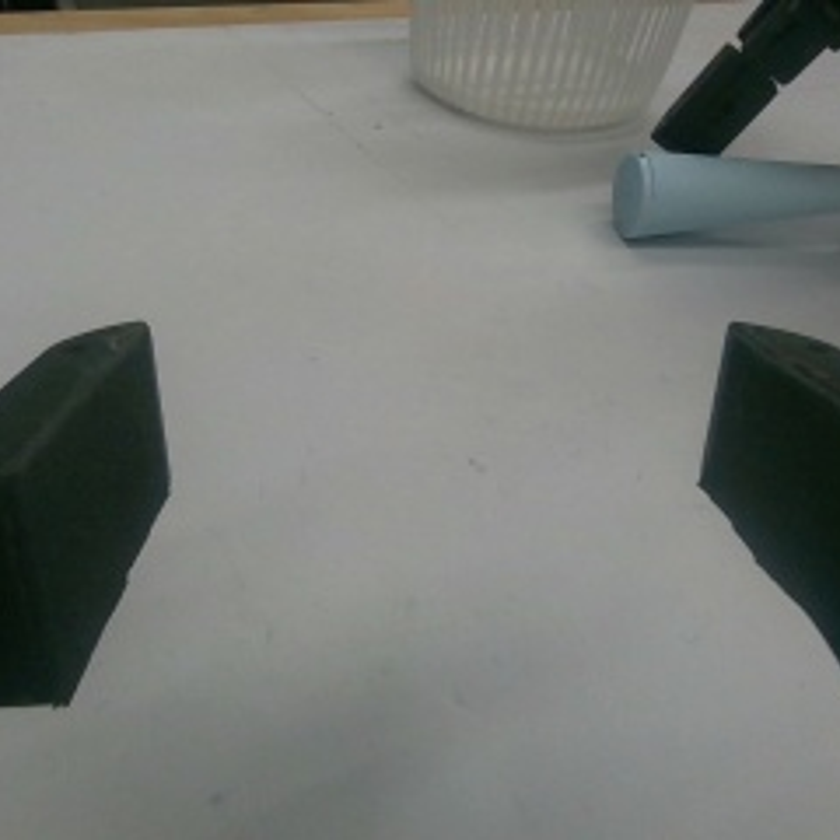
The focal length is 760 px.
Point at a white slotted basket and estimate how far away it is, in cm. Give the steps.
Position in the image: (551, 64)
Edge pixels: (414, 64), (666, 64)
Apparent size = 666 - 414 = 252 px
Physical size: about 11.5 cm
Distance from the camera = focal length * physical size / apparent size = 760 * 11.5 / 252 = 34.7 cm
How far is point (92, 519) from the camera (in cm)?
8.4
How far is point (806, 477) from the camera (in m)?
0.085
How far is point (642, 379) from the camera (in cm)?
21.8
